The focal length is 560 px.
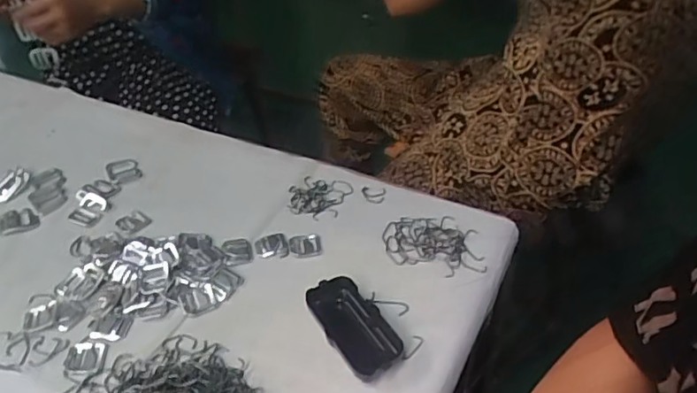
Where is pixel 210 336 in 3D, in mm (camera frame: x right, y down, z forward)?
(-134, 137, 543)

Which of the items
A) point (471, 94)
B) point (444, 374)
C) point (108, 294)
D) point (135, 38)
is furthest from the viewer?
point (135, 38)

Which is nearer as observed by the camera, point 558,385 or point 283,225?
point 558,385

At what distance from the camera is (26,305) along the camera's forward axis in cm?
58.4

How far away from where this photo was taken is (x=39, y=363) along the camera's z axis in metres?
0.536

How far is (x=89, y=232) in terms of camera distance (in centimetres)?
66.6

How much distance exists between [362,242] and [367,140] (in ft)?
1.817

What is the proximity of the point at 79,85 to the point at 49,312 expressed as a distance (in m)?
0.690

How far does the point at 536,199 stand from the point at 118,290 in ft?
1.696

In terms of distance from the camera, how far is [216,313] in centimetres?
56.5

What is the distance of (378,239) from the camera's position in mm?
649

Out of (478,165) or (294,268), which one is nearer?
(294,268)

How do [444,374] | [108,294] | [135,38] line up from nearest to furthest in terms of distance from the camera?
[444,374], [108,294], [135,38]

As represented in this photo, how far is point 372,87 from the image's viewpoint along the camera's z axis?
1067 millimetres

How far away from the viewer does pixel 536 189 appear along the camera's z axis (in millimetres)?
714

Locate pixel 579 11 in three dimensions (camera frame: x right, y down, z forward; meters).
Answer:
(0.264, -0.212, 0.636)

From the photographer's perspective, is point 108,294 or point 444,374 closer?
point 444,374

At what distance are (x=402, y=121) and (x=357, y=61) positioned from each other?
0.158m

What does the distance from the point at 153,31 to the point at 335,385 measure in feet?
2.787

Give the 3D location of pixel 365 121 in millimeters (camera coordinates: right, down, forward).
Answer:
(35, -150, 1114)

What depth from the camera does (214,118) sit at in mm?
1156

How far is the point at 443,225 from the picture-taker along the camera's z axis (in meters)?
0.645

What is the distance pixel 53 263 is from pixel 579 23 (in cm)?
65.4
